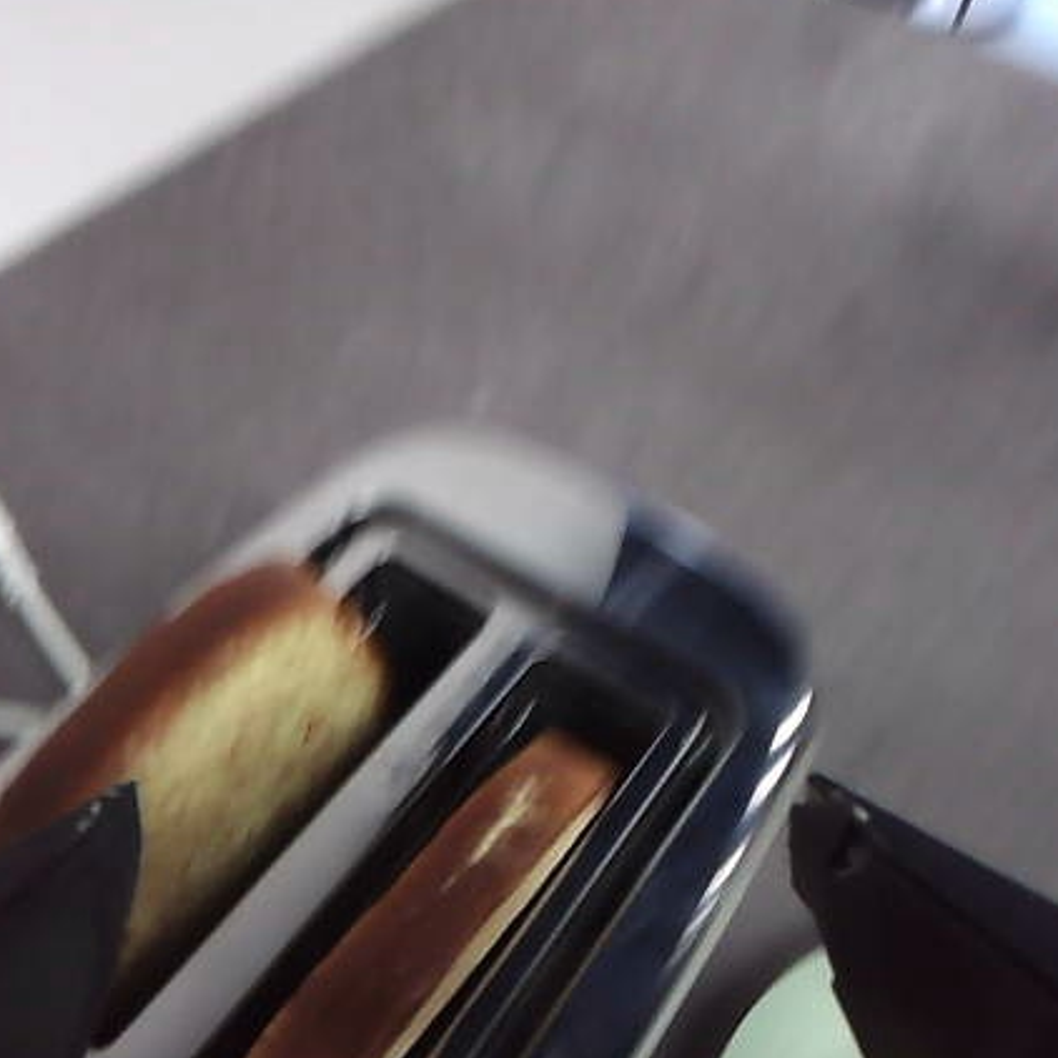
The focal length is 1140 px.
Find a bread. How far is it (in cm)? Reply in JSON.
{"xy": [354, 1019], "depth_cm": 21.7}
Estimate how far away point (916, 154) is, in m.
0.693
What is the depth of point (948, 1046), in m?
0.099
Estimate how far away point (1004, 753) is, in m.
0.471
